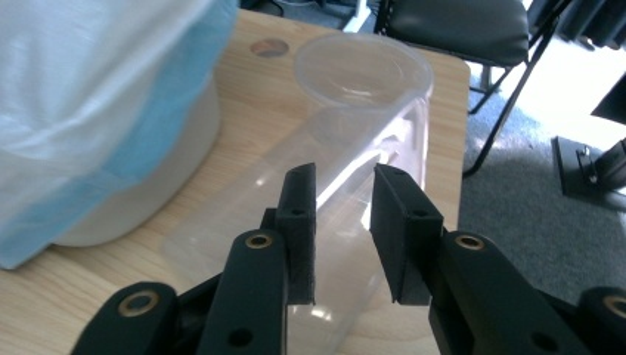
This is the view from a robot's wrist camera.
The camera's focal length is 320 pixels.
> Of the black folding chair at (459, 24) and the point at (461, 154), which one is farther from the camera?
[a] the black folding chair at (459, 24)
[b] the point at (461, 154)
a
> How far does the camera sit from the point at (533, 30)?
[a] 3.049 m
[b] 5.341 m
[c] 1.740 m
c
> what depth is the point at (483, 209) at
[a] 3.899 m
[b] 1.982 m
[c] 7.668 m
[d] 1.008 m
d
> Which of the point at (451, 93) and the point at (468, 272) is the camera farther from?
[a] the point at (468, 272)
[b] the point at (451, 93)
b
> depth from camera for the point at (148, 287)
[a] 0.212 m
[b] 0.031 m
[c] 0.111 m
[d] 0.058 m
d
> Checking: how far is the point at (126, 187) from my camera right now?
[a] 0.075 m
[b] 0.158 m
b
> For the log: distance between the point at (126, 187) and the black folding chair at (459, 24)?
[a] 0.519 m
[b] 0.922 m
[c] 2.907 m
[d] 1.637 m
b
